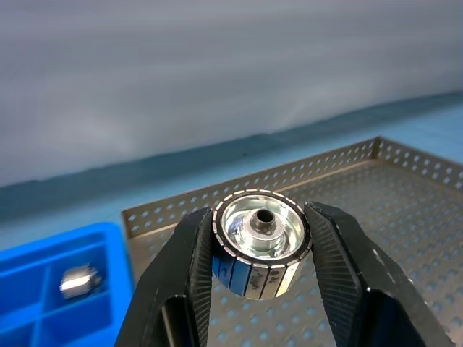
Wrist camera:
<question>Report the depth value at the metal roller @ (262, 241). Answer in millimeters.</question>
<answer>89</answer>
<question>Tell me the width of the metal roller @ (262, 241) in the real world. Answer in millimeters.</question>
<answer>31</answer>
